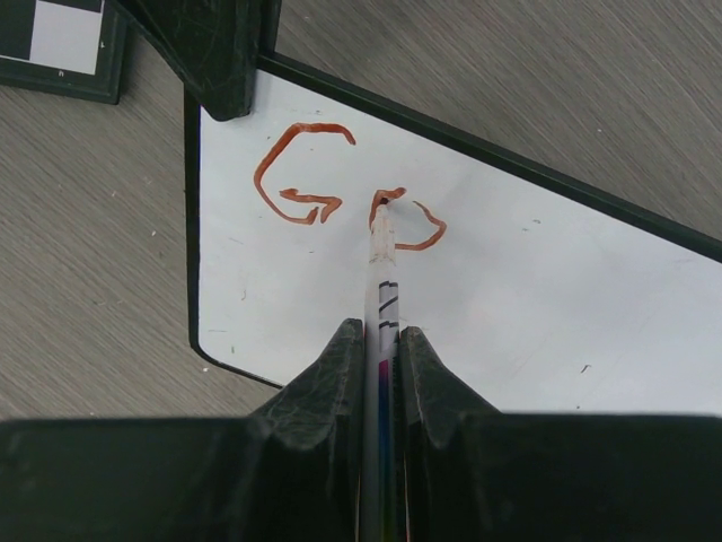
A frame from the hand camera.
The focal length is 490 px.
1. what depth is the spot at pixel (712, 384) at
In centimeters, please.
It's roughly 20.3 centimetres from the lens.
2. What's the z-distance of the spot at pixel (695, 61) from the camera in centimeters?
33.4 centimetres, roughly.
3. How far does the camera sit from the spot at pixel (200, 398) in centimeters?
That's 33.1 centimetres.
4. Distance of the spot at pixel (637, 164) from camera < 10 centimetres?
No
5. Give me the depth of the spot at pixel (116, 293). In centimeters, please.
Approximately 32.6 centimetres.
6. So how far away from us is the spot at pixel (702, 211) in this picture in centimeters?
That's 34.0 centimetres.
